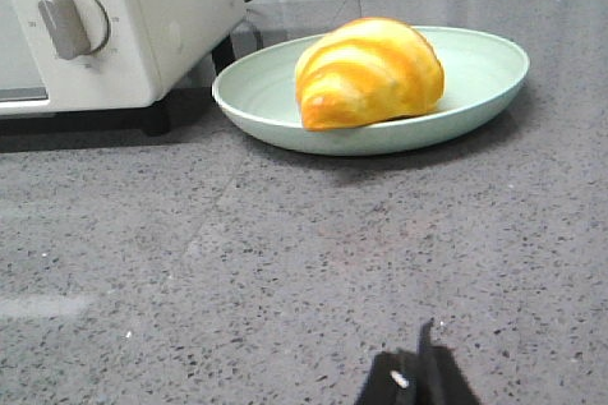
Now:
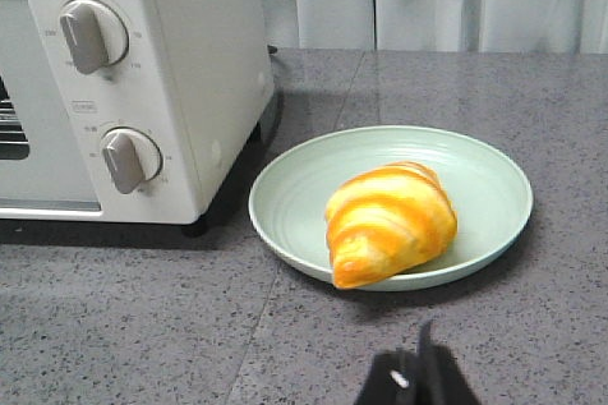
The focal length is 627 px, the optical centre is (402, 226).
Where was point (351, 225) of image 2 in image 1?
[322, 65]
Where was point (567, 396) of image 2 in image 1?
[583, 225]
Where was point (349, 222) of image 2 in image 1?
[319, 64]
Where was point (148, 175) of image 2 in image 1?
[94, 43]
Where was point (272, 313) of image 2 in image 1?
[239, 185]
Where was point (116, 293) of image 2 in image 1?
[65, 182]
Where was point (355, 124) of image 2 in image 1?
hidden
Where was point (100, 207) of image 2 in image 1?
[46, 94]
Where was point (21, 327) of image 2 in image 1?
out of view
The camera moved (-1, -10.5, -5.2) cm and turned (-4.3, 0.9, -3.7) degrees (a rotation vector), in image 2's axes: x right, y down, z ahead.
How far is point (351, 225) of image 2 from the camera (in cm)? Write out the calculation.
Match in image 1: (322, 65)
Lens distortion: small
With the camera's turn undone = (322, 65) rotated by (4.3, -0.9, 3.7) degrees = (322, 8)
Parallax in y = 8 − 225 = -217 px
Pixels from centre = 8 − 226 = -218 px
Depth = (focal length × move down − pixels from centre × move ahead) ÷ parallax = (627 × (-10.5) − (-218) × (-5.2)) ÷ (-217) = (-6583.5 − 1133.6) ÷ (-217) = -7717.1 ÷ (-217) = 35.6 cm
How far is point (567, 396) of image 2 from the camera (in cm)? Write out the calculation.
Match in image 1: (583, 225)
Lens distortion: small
With the camera's turn undone = (583, 225) rotated by (4.3, -0.9, 3.7) degrees = (574, 189)
Parallax in y = 189 − 396 = -207 px
Pixels from centre = 189 − 226 = -37 px
Depth = (focal length × move down − pixels from centre × move ahead) ÷ parallax = (627 × (-10.5) − (-37) × (-5.2)) ÷ (-207) = (-6583.5 − 192.4) ÷ (-207) = -6775.9 ÷ (-207) = 32.7 cm
